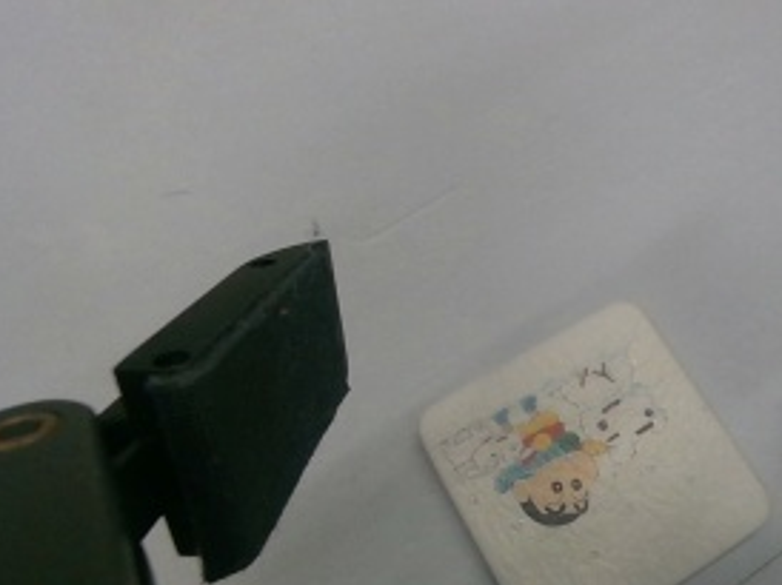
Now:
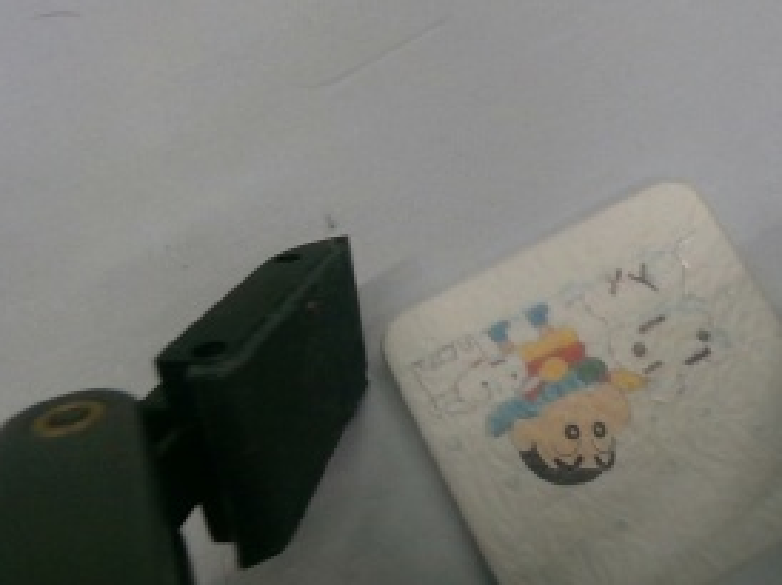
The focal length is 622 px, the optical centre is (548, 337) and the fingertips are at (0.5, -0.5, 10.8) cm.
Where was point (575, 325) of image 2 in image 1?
[556, 410]
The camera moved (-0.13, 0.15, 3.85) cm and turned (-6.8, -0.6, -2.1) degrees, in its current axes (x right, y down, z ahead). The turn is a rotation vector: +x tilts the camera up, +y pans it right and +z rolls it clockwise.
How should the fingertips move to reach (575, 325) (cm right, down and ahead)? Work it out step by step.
In image 1: (556, 410)
Lens distortion: small
With the camera's turn undone = (556, 410) rotated by (6.8, 0.6, 2.1) degrees = (561, 336)
Disparity in x = 561 - 575 = -14 px
Pixels from centre = 561 - 548 = 13 px
Depth = (focal length * move right - pixels from centre * move ahead) / disparity = (622 * (-0.13) - 13 * 3.85) / (-14) = (-80.86 - 50.05) / (-14) = -130.91 / (-14) = 9.4 cm
Right of the camera = (x - centre x) * depth / focal length = (575 - 548) * 9.4 / 622 = 0.4 cm
Down from the camera = (y - centre y) * depth / focal length = (325 - 337) * 9.4 / 622 = -0.2 cm
Offset = (right, down, depth) - fingertips = (0.4, -0.2, 9.4) - (0.5, -0.5, 10.8) = (-0.1, 0.3, -1.4) cm
Would closing now pinch that exact spot? yes
